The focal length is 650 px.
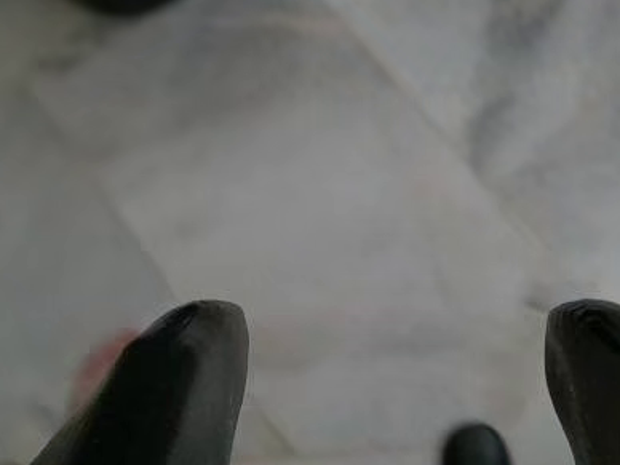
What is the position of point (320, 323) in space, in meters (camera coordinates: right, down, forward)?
(0.012, 0.098, 0.690)

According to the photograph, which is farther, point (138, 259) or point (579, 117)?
point (138, 259)

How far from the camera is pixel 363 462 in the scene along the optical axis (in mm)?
652

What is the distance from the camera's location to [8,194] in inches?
34.47

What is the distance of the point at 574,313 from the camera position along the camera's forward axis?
0.09 m

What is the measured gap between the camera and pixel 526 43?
70.8cm

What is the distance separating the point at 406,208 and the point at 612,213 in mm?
213

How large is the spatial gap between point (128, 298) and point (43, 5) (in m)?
0.42

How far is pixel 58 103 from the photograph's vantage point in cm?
88.5

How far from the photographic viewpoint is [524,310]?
2.133 ft

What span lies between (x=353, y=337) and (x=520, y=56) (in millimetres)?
354

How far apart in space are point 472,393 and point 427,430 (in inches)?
2.33

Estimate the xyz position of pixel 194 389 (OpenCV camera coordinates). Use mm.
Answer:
(-13, 17, 72)

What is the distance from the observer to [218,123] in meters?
0.81

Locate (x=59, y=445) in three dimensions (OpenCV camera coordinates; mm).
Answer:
(-25, 21, 64)

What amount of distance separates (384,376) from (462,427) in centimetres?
9.4

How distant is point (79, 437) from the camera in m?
0.06

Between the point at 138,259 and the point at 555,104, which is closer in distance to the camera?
the point at 555,104

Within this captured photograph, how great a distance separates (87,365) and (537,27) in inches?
25.61

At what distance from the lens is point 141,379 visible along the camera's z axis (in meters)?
0.07
